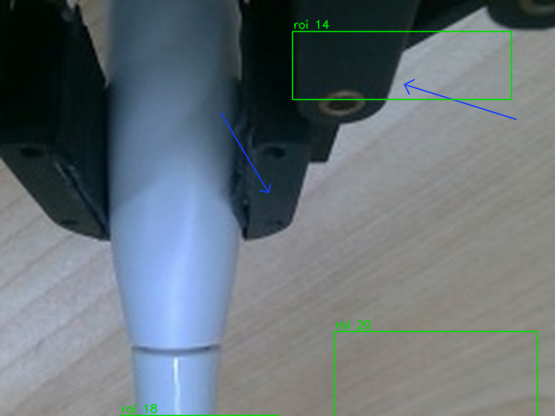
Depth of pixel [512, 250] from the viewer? Somewhere near 175 millimeters.
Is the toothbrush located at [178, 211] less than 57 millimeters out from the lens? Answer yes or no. No.
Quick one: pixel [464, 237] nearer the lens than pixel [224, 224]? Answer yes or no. No.
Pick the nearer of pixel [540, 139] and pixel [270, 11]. The closer one is pixel [270, 11].
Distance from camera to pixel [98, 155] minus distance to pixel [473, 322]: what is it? Approximately -86 millimeters.
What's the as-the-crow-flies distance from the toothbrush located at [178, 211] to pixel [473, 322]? Roughly 122 millimeters in a straight line.
